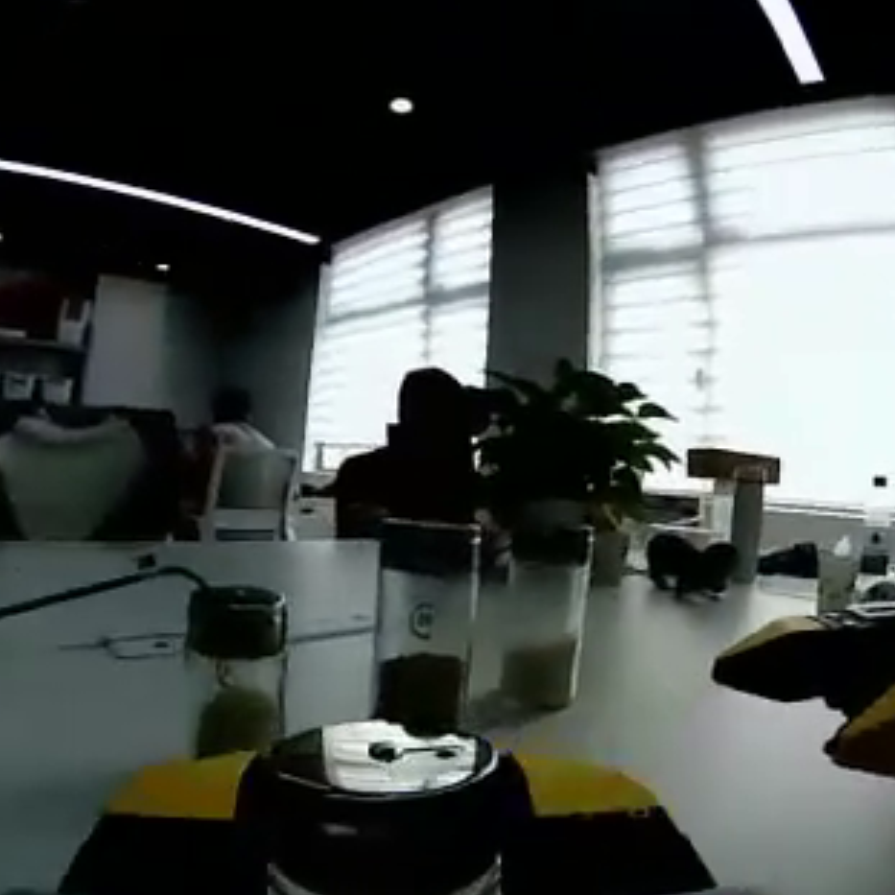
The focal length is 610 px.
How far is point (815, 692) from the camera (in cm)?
16.5
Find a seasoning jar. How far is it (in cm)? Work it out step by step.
Position in the image: (430, 559)
Edge pixels: (375, 624), (470, 630)
Apparent size = √((470 − 375)² + (630 − 624)²) = 95 px
Physical size ≈ 5.0 cm
Depth = focal length × physical size / apparent size = 610 × 5.0 / 95 = 32.1 cm
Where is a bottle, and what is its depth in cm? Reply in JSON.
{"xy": [876, 525], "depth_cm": 86.4}
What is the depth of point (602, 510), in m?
0.928
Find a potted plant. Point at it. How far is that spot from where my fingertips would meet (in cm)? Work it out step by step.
Where the fingertips would meet: at (376, 727), depth ≈ 12.4 cm
Potted plant: at (571, 450), depth ≈ 93.4 cm
Forward = object depth − fingertip depth = 93.4 − 12.4 = 81.0 cm
Right of the fingertips ≈ 29.4 cm
Down from the fingertips ≈ -11.9 cm
Distance = √(forward² + right² + down²) = √(81.0² + 29.4² + (-11.9)²) = 87.0 cm
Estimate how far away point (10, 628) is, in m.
0.421
